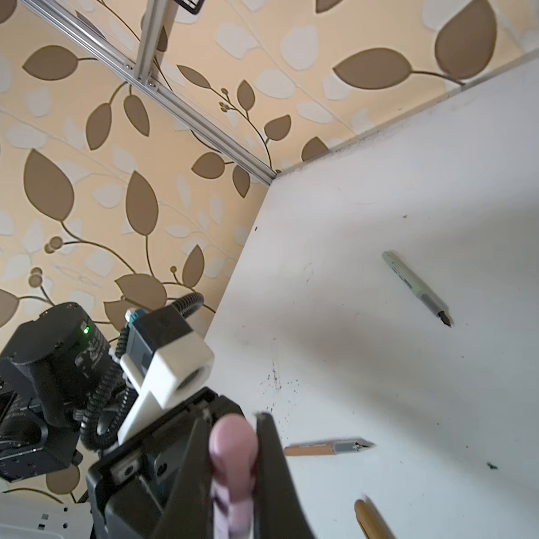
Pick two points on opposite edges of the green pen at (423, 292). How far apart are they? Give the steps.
True size ≈ 11.5 cm
Edge pixels: (383, 252), (453, 323)
Apparent size = sqrt((453 - 383)^2 + (323 - 252)^2) = 100 px
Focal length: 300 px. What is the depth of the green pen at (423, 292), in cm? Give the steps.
Depth = focal length * true size / apparent size = 300 * 11.5 / 100 = 34.5 cm
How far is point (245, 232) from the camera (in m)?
0.907
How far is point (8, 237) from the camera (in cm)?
66.8
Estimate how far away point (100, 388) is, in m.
0.214
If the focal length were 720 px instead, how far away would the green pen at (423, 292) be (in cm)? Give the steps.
Depth = focal length * true size / apparent size = 720 * 11.5 / 100 = 82.8 cm
